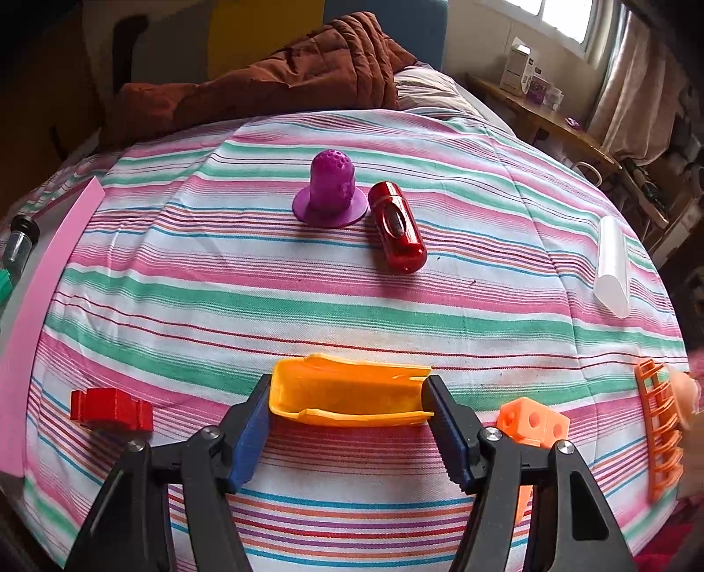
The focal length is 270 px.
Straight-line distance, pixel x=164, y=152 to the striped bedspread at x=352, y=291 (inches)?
12.4 in or so.
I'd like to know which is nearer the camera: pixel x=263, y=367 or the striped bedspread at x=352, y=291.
That would be pixel x=263, y=367.
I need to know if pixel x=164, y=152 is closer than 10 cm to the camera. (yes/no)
No
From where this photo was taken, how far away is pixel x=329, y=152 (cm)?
Roughly 16.2 cm from the viewpoint.
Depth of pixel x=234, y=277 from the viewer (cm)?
Maybe 15.4 cm.
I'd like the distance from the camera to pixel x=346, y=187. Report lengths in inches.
About 6.7 in.
